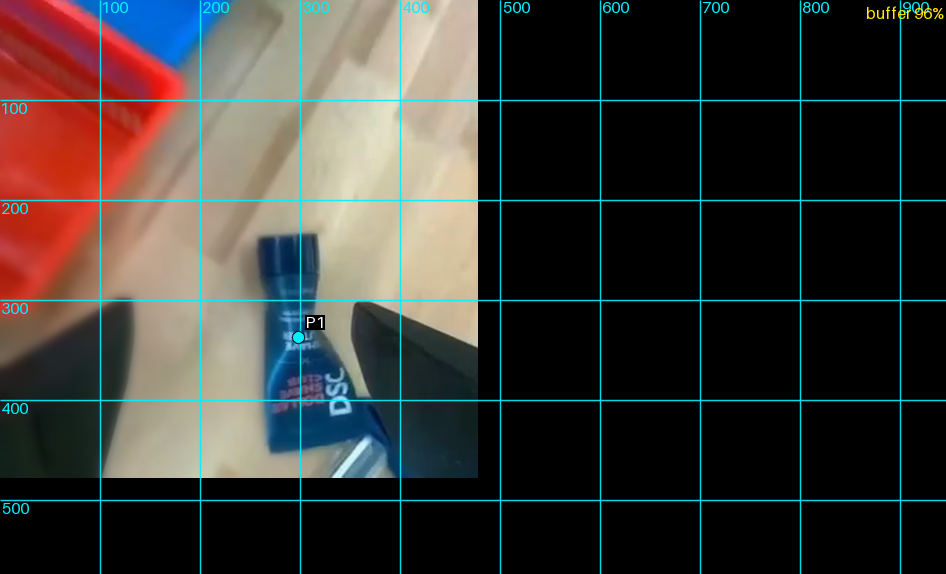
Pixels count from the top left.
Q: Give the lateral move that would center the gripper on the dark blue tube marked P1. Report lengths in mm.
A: right by 35 mm
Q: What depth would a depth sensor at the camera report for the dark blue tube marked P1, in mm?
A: 213 mm
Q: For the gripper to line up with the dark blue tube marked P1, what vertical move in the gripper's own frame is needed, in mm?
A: down by 61 mm
